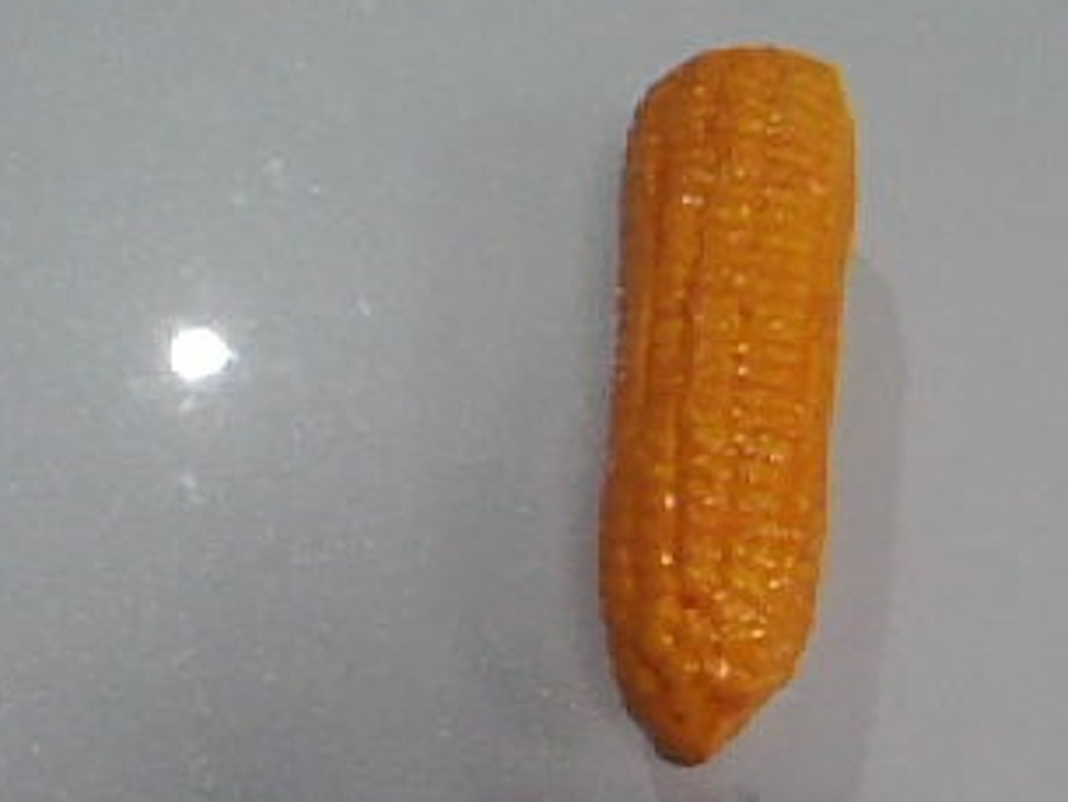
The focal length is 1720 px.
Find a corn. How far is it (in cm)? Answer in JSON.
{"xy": [737, 148], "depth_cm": 30.8}
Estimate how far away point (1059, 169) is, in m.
0.359
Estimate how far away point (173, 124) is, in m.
0.368
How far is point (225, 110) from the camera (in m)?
0.369
